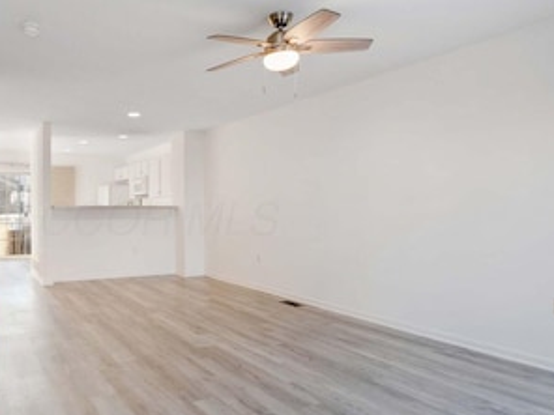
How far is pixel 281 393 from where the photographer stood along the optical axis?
262 centimetres

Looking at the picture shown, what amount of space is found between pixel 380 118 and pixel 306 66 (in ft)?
3.06

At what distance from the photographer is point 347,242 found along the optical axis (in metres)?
4.73

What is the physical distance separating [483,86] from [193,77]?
2305mm

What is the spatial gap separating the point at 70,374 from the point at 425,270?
3.05 metres

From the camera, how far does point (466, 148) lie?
387 centimetres

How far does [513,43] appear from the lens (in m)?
3.63

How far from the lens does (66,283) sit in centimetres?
551

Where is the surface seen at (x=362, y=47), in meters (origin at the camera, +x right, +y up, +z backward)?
(0.46, 1.00, -2.92)

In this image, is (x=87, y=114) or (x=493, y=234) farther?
(x=87, y=114)

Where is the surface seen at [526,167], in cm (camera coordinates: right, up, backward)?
(163, 28, -359)

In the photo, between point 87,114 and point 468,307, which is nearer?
point 468,307

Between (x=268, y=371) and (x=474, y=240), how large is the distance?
195 centimetres

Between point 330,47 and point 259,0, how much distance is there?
561 mm

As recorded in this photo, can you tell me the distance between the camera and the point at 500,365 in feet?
11.5

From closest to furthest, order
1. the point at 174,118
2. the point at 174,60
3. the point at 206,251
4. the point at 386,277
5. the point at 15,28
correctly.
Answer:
the point at 15,28
the point at 174,60
the point at 386,277
the point at 174,118
the point at 206,251

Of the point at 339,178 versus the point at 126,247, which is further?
the point at 126,247

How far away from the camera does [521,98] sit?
3604 mm

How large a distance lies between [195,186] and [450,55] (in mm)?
3895

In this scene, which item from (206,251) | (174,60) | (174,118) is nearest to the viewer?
(174,60)

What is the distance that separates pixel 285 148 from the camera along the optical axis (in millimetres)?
5414

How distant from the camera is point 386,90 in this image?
14.4 feet

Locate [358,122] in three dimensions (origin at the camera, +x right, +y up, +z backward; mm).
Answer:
(698, 846, -4623)
